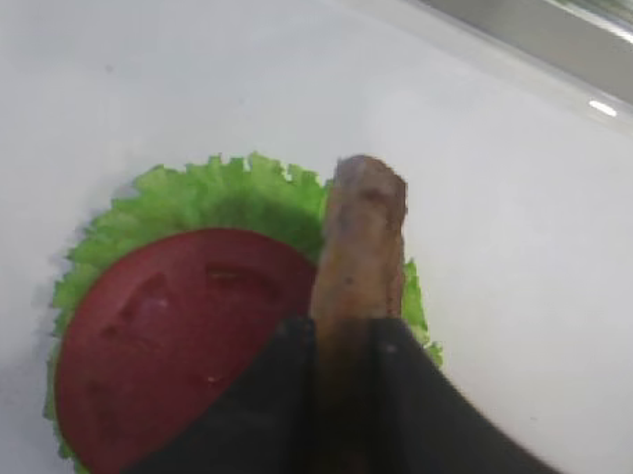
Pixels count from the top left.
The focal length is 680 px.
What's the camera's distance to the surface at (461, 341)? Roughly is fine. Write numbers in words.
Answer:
two hundred thirty millimetres
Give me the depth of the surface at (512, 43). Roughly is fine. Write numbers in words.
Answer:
two hundred thirty-seven millimetres
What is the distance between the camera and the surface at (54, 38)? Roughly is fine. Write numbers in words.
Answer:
two hundred thirty-one millimetres
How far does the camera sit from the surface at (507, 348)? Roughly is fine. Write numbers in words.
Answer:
two hundred thirty-one millimetres
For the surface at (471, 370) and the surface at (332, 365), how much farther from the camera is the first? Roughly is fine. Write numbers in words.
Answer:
one hundred nine millimetres
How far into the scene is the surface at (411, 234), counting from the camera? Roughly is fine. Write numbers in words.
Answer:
two hundred thirty-two millimetres
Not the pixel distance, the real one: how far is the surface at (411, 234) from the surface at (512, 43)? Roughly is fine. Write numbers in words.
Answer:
seventy-seven millimetres
